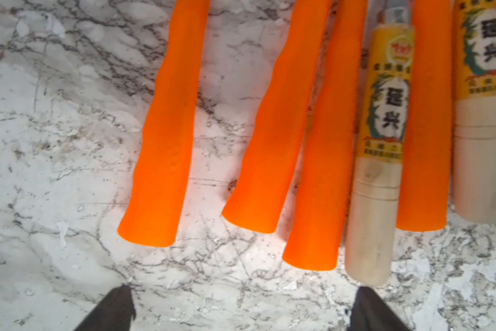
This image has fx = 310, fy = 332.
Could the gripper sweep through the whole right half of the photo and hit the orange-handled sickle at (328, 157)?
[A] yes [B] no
[A] yes
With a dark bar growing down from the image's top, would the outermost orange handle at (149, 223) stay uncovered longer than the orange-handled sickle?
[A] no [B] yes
[B] yes
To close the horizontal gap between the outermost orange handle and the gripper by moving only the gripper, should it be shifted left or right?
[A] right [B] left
[B] left
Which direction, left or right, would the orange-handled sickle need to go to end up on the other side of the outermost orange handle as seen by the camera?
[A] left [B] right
[A] left
